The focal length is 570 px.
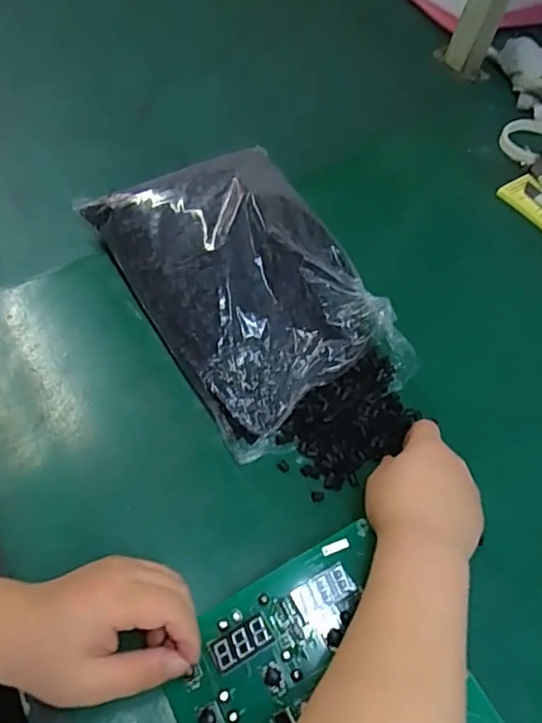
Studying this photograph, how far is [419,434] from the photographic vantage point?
423 mm

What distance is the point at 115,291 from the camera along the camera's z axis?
53.0 centimetres

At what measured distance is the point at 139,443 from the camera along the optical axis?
0.449m

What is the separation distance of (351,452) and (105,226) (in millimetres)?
306

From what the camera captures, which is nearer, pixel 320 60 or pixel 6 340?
pixel 6 340

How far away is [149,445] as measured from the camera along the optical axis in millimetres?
449

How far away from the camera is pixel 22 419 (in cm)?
44.1

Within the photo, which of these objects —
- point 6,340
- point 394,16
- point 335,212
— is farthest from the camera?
point 394,16

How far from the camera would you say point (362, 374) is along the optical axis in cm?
49.0

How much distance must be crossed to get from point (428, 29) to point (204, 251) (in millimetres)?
662

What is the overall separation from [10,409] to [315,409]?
246 millimetres

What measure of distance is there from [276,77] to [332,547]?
3.683 ft

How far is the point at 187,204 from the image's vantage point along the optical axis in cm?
50.7

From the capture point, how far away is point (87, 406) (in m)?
0.458

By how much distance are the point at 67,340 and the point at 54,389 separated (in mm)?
50

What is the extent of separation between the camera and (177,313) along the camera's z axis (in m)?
0.481

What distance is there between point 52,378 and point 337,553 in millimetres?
268

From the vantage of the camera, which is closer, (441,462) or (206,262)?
(441,462)

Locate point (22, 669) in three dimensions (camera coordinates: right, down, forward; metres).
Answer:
(-0.135, 0.166, 0.304)

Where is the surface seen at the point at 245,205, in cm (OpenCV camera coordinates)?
(-2.4, -14.0, 49.9)

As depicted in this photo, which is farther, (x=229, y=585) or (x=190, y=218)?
(x=190, y=218)

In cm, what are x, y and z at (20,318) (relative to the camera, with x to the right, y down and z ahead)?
(-22.5, -3.9, 49.2)

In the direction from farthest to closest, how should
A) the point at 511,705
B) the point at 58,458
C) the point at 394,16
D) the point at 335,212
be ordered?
the point at 394,16
the point at 335,212
the point at 58,458
the point at 511,705
